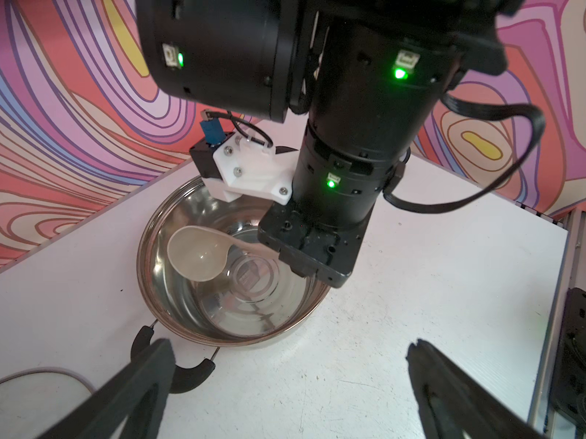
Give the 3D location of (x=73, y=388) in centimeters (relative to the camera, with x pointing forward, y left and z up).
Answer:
(32.1, 28.5, -20.6)

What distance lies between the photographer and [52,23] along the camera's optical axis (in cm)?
34.9

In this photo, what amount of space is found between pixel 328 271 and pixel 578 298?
0.51m

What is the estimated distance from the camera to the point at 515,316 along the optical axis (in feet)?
1.26

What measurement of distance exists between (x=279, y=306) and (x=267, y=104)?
1.084 ft

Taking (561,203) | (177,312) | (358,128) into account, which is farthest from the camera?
(561,203)

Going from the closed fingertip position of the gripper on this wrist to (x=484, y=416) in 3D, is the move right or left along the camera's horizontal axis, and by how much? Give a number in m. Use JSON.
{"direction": "right", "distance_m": 0.047}

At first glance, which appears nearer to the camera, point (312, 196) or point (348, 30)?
point (348, 30)

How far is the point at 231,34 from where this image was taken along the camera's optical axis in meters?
0.09

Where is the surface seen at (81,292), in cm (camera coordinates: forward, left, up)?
(39.8, 34.2, -11.0)

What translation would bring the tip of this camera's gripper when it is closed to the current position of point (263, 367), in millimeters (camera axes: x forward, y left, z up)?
(243, 41, -142)

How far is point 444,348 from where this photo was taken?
14.06 inches

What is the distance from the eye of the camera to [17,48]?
336 millimetres

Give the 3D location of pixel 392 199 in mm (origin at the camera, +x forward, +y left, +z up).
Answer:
(156, -63, 12)

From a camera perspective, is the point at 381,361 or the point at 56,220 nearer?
the point at 381,361

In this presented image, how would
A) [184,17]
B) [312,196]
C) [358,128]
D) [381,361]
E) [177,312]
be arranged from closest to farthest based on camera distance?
[184,17]
[358,128]
[312,196]
[177,312]
[381,361]

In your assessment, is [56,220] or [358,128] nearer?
[358,128]

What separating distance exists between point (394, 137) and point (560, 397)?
1.439ft

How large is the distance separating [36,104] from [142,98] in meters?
0.16

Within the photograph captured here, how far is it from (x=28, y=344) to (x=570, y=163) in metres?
0.97

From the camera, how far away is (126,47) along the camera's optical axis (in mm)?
426

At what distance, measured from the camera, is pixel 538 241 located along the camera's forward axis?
467 millimetres

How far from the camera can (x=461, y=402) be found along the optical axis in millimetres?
67

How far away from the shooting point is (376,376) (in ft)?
1.10

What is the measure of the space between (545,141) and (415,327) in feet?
1.48

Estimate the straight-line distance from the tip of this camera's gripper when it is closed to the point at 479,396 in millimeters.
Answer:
58

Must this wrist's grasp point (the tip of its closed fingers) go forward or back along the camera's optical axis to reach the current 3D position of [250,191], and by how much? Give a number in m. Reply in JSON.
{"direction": "forward", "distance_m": 0.089}
